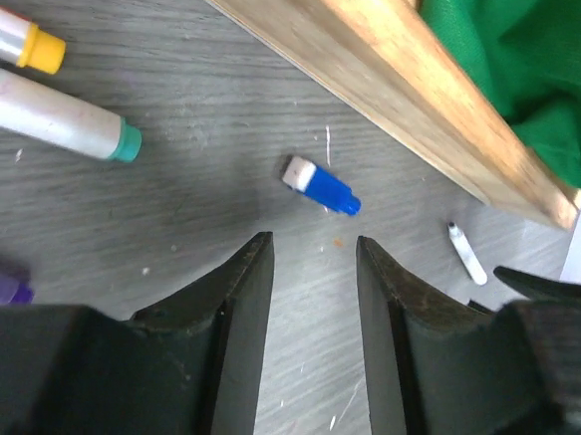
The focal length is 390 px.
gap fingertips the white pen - 13 centimeters.
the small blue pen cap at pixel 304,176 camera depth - 15 centimeters.
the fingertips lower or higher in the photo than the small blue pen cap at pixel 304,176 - Lower.
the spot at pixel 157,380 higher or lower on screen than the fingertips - Lower.
